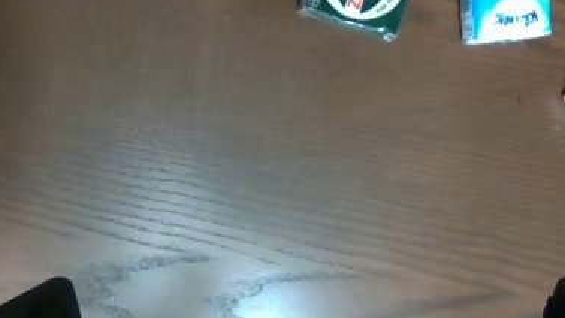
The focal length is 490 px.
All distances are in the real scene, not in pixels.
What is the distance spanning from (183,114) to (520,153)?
0.239m

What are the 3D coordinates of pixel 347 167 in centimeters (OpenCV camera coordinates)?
(4.5, 0.6, 33.4)

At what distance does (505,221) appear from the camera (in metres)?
0.350

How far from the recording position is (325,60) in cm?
31.9

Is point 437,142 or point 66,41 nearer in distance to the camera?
point 66,41

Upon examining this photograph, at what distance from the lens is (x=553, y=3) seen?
0.322 meters

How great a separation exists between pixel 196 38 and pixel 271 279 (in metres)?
0.172

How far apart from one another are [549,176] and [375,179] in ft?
0.429

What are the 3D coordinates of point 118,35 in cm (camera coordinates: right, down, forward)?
(-10.3, -7.8, 30.8)

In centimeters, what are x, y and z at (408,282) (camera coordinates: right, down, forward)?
(9.2, 9.0, 35.3)

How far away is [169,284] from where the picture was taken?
34.0cm

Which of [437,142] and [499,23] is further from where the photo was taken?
[437,142]

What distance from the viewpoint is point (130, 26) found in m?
0.307

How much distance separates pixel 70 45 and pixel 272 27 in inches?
5.00

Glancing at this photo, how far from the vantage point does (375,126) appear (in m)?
0.330

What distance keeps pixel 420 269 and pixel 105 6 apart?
0.914 feet

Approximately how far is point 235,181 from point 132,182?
0.221 ft

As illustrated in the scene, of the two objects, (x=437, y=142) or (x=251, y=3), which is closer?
(x=251, y=3)

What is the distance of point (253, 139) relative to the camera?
1.068 ft

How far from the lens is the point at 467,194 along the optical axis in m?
0.344

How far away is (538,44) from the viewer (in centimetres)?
32.7
